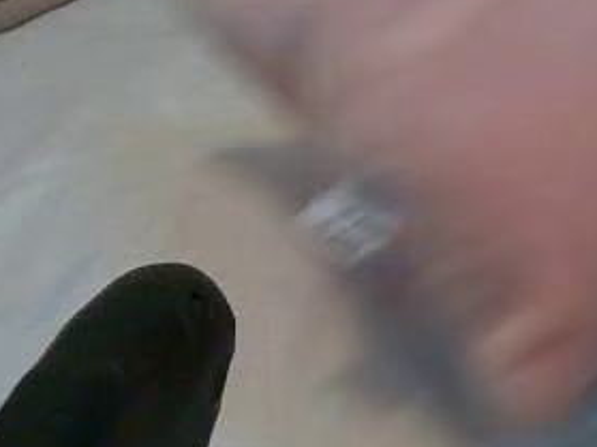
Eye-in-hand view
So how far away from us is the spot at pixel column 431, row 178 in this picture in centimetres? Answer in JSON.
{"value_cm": 23.5}
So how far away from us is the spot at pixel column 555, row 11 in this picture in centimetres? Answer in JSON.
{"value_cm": 25.0}
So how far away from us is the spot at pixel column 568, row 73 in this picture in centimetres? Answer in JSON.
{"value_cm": 23.6}
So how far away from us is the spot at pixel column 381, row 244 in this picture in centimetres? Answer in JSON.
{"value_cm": 24.4}
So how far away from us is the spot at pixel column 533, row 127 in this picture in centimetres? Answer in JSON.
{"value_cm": 22.9}
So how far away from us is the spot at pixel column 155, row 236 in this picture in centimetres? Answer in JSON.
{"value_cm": 41.0}
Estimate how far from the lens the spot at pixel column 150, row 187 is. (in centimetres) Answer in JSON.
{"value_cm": 45.1}
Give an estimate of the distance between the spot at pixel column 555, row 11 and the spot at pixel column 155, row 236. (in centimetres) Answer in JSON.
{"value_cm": 22.2}
